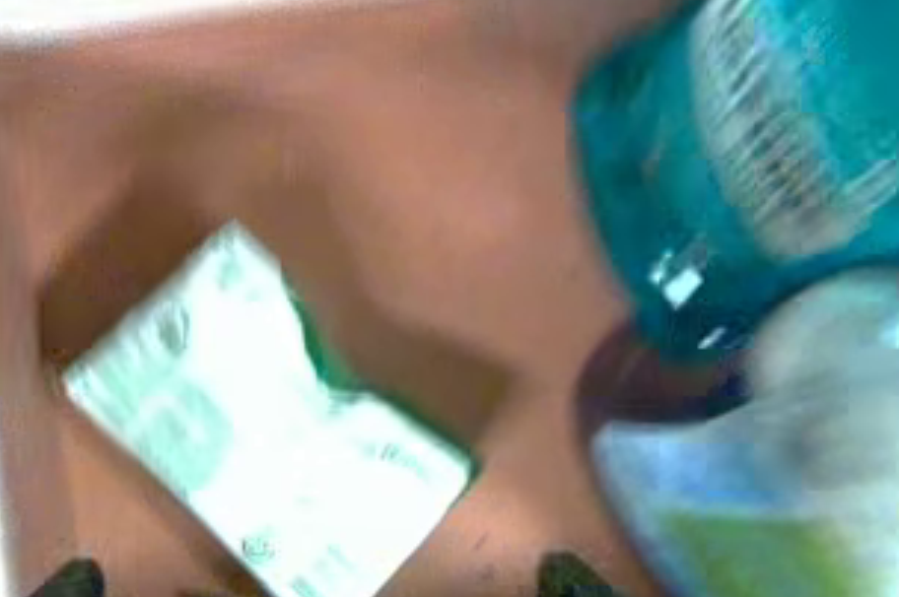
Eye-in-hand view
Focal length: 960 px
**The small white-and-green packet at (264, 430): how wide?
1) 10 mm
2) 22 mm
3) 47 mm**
3)

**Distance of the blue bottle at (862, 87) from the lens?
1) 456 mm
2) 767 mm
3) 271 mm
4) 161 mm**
4)

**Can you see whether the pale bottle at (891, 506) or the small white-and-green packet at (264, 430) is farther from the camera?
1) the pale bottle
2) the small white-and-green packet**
2)

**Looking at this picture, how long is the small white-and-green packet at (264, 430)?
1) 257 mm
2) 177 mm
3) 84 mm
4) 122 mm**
3)

